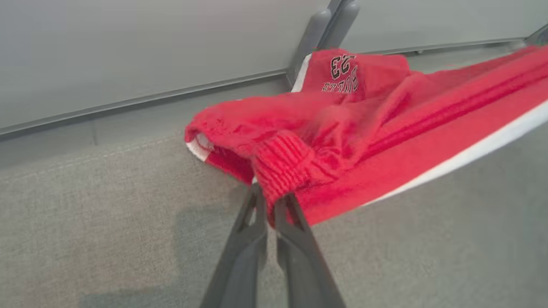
Say the depth of the spot at (158,156). Report lengths in centimetres. Digits only. 21.7
Say the depth of the spot at (429,264). Report lengths in centimetres. Digits only. 23.8
Say the depth of the spot at (188,173). Report lengths in centimetres. Digits only. 21.7
Say the depth of the spot at (376,27). Report lengths in centimetres. Digits only. 60.9
Say the depth of the spot at (115,239). Report lengths in centimetres. Digits only. 18.7
Say the depth of the spot at (219,233). Report lengths in centimetres. Digits only. 20.4
